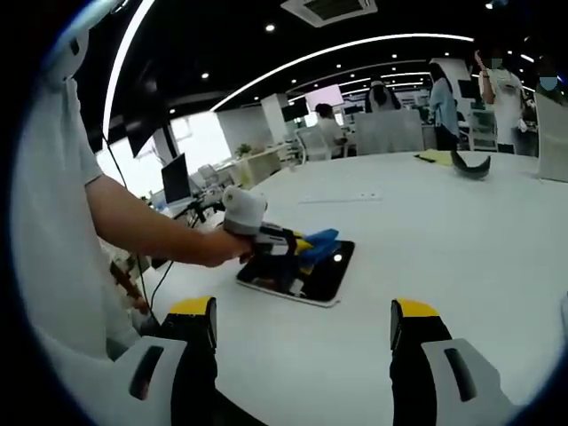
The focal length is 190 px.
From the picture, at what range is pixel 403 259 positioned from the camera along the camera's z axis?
0.291 m

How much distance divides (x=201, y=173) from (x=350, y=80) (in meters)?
5.514

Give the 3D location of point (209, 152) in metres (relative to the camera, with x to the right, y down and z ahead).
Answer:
(-2.439, -1.805, 4.580)

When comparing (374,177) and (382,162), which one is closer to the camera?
(374,177)

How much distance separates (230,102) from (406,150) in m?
5.687

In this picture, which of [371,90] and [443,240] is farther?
[371,90]

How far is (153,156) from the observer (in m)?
3.309

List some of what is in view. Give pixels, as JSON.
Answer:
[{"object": "dark mirror", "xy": [321, 280]}, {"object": "white worktop", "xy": [461, 231]}]

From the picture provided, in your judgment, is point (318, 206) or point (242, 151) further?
point (242, 151)

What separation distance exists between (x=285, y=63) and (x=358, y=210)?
4.134 metres

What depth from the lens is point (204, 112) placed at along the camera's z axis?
433.7 cm

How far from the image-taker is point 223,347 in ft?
0.757

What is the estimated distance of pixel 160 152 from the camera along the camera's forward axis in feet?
11.107

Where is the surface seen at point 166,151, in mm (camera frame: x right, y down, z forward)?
(-3126, -1578, 3489)

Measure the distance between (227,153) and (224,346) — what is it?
562.2cm

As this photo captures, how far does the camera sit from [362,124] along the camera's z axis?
1061 mm

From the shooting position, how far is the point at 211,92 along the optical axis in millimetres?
3575

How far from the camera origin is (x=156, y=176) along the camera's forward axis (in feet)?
11.198
